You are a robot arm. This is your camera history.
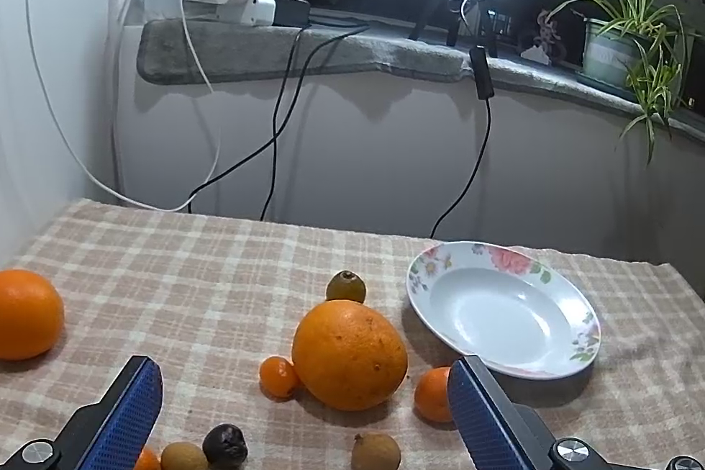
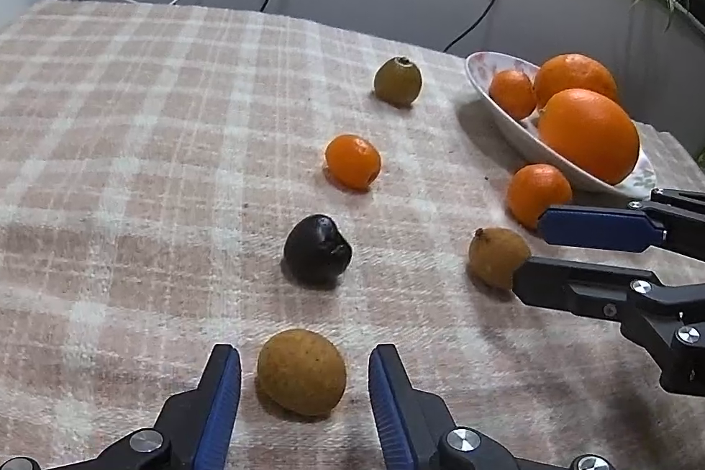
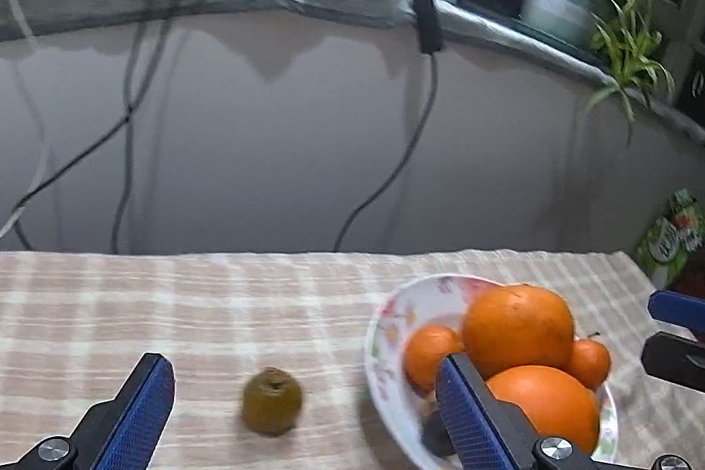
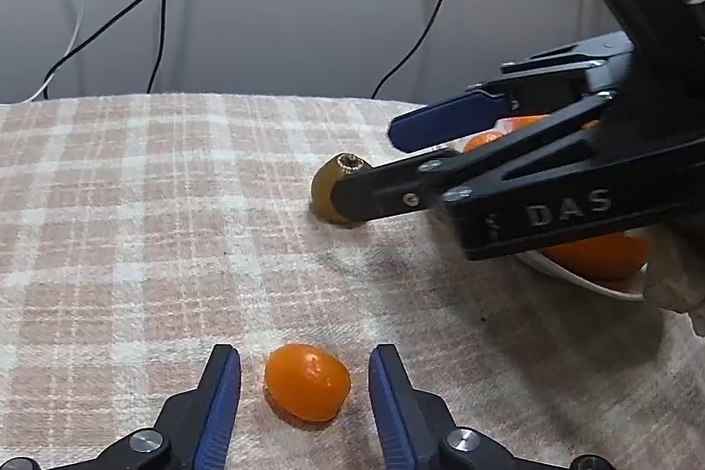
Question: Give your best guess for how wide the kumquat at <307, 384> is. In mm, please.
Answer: roughly 28 millimeters

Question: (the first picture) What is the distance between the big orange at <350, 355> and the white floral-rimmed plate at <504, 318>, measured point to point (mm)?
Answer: Looks like 181 millimeters.

